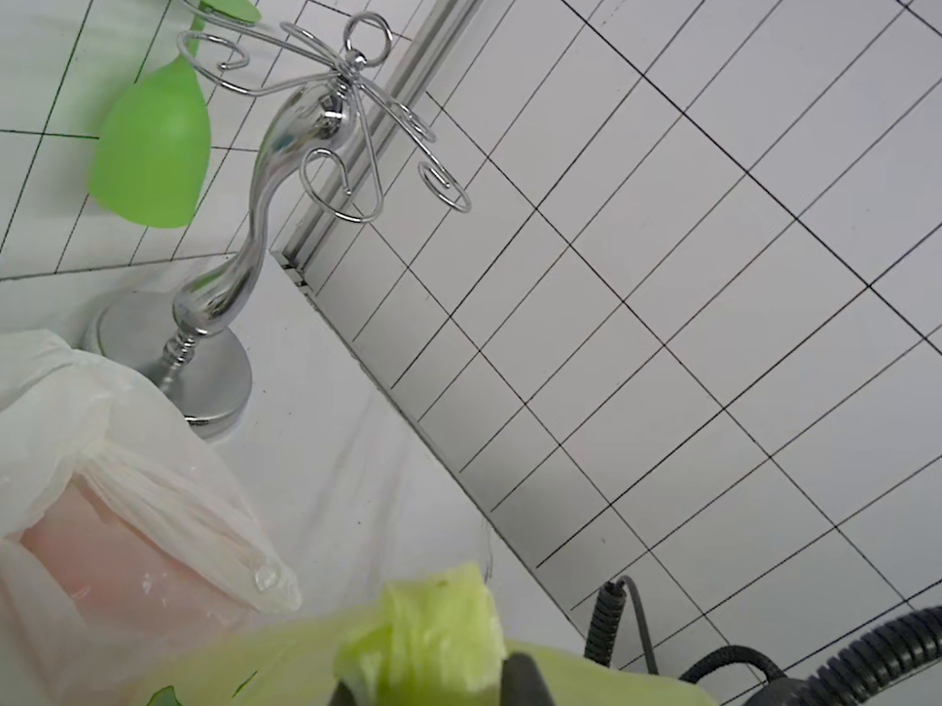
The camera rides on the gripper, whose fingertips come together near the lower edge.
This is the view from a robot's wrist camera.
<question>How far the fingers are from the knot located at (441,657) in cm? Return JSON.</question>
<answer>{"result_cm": 1.5}</answer>
